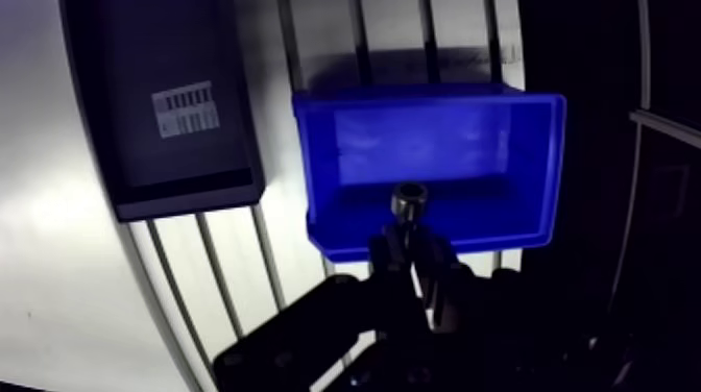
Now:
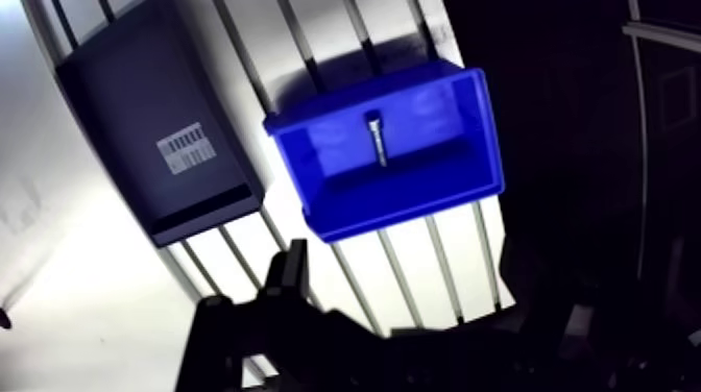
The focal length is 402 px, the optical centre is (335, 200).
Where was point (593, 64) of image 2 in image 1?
[594, 142]
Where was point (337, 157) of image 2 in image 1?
[361, 165]
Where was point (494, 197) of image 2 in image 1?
[519, 251]
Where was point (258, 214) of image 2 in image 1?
[248, 210]
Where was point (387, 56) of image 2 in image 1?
[449, 61]
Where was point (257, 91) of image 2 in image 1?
[289, 64]
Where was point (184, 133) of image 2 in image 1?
[188, 91]
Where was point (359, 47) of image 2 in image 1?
[421, 46]
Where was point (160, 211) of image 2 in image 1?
[135, 177]
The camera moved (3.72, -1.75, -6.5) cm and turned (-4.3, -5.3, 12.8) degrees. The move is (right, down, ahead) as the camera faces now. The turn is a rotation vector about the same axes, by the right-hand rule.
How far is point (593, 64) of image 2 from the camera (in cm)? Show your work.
In image 1: (594, 142)
Lens distortion: too large to triangulate
Depth ~ 118.7 cm
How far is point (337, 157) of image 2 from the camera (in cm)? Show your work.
In image 1: (361, 165)
Lens distortion: small
Corrected for the turn = (361, 165) rotated by (4.3, 5.3, -12.8) degrees = (387, 125)
Shift in x = 387 - 337 = 50 px
Pixels from centre = 387 - 335 = 52 px
Depth = (focal length * move right - pixels from centre * move ahead) / shift = (402 * 3.72 - 52 * (-6.5)) / 50 = (1495.44 - (-338)) / 50 = 1833.44 / 50 = 36.7 cm
